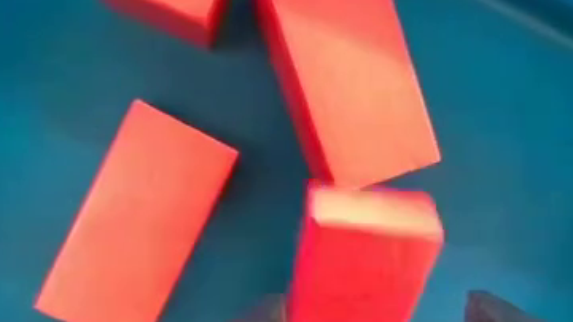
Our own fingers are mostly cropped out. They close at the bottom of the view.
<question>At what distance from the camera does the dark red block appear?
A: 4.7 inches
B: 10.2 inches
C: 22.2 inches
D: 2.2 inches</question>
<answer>A</answer>
